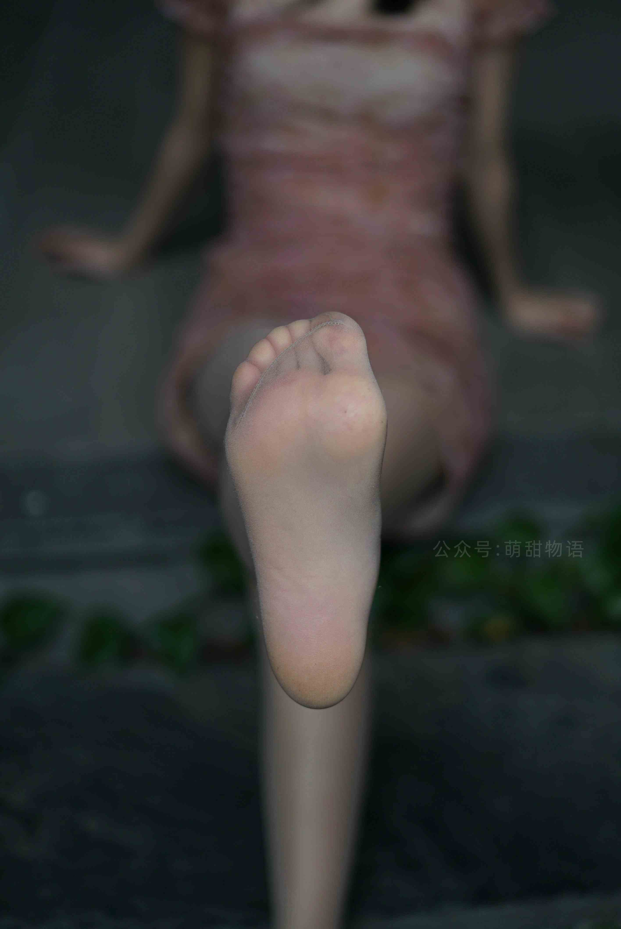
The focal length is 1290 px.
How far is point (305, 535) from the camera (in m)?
0.720
